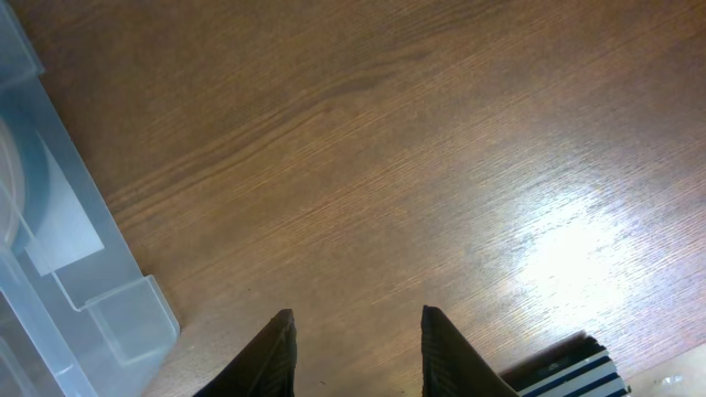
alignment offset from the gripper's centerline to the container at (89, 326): Left: 259 millimeters, then down: 192 millimeters
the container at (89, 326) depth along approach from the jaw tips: 193 millimeters
